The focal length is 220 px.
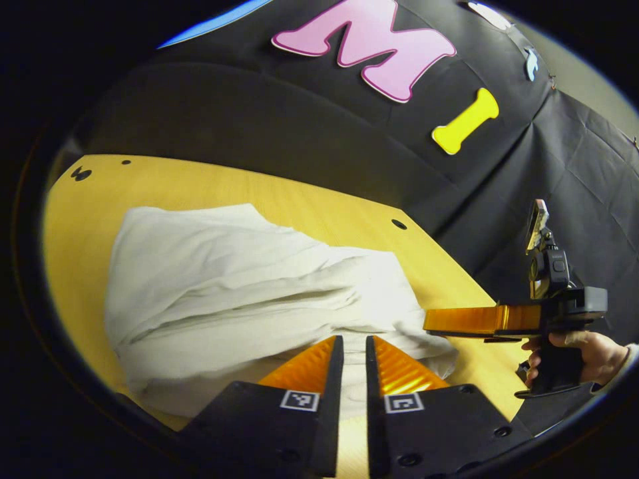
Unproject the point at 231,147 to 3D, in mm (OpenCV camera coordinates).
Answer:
(-207, -229, 408)

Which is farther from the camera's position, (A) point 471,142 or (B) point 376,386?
(A) point 471,142

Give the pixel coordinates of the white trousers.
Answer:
(234, 293)

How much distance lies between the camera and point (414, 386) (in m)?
0.067

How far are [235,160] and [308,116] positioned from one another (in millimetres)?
199

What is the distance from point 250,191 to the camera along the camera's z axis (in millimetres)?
401

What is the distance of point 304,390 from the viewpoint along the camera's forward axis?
72mm

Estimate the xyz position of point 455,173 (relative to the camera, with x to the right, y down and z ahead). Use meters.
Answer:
(0.466, -0.271, 0.604)

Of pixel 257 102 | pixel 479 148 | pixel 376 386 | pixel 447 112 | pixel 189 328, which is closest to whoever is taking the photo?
pixel 376 386

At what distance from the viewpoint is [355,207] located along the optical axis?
1.779ft

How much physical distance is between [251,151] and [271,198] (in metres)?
0.150

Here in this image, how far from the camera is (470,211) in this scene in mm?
711

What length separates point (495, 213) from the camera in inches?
26.75

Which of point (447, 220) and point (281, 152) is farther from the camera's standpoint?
point (447, 220)

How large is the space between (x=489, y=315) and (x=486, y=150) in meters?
0.752

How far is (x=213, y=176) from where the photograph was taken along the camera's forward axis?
1.282ft

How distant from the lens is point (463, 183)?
64.3cm

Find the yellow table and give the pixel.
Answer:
[88, 199]

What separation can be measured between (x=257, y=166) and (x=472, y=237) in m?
0.906
